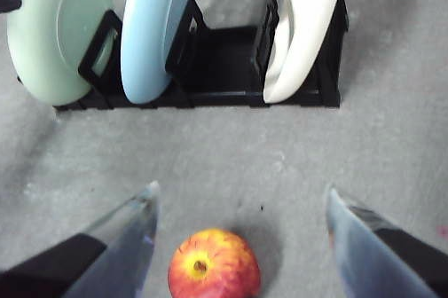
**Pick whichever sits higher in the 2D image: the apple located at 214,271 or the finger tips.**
The finger tips are higher in the 2D image.

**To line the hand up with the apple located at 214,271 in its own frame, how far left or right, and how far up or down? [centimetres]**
Shift 2.2 centimetres to the left and 14.8 centimetres down.

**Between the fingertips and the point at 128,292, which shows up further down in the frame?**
In the frame, the point at 128,292 appears further down.

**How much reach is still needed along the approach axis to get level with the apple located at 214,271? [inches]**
5.1 inches from the fingertips.

